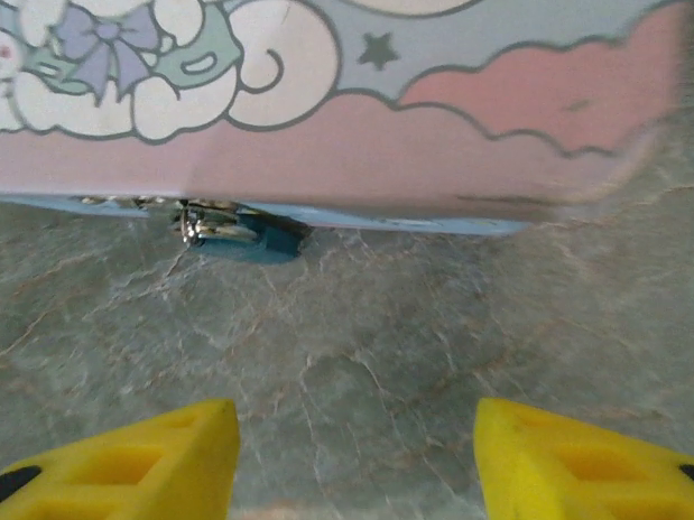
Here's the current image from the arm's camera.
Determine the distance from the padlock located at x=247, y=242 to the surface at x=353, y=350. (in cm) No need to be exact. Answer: It comes to 5 centimetres.
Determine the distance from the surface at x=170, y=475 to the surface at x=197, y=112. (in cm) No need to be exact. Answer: It comes to 5 centimetres.
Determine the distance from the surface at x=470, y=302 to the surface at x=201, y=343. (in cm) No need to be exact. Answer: It comes to 9 centimetres.
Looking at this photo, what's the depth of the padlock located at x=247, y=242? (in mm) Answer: The padlock located at x=247, y=242 sits about 115 millimetres away.
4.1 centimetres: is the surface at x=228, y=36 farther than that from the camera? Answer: Yep.
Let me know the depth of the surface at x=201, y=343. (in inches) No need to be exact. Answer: It's about 6 inches away.
